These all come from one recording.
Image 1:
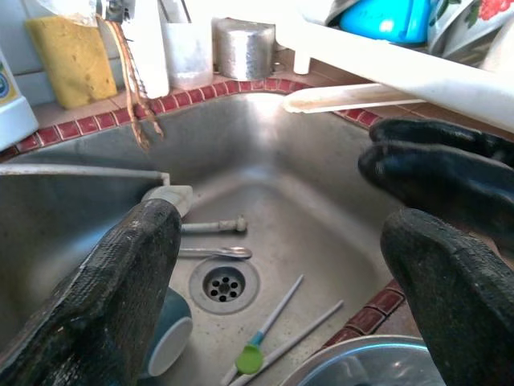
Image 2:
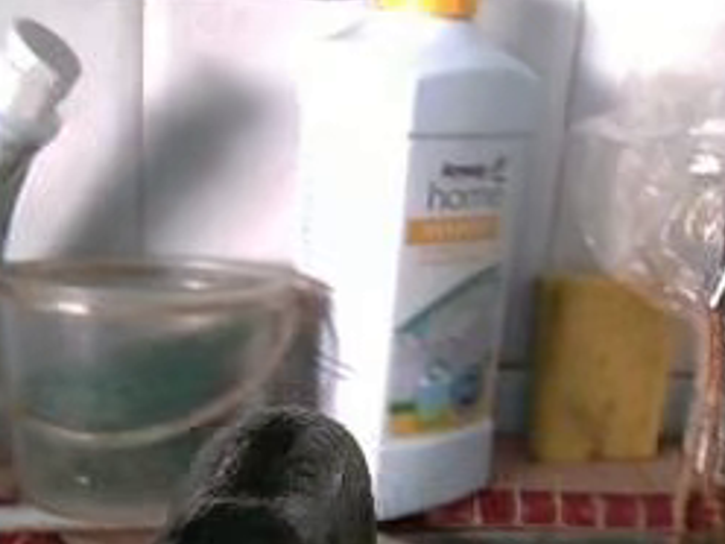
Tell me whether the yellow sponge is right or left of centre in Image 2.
right

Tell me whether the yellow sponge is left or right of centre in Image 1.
left

